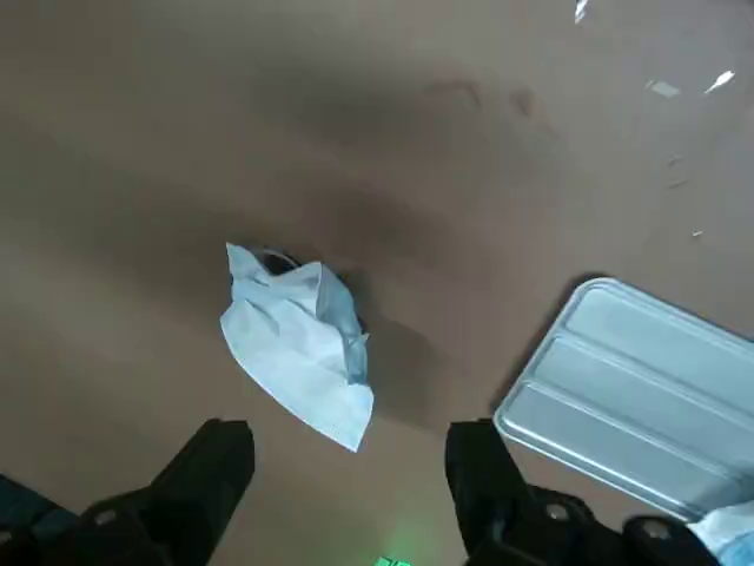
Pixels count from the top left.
I'm curious how wide the used mask at column 301, row 342 is.

10.4 cm.

Actual length of the used mask at column 301, row 342, please.

16.1 cm.

Estimate depth: the metal tray at column 636, row 395.

32.4 cm.

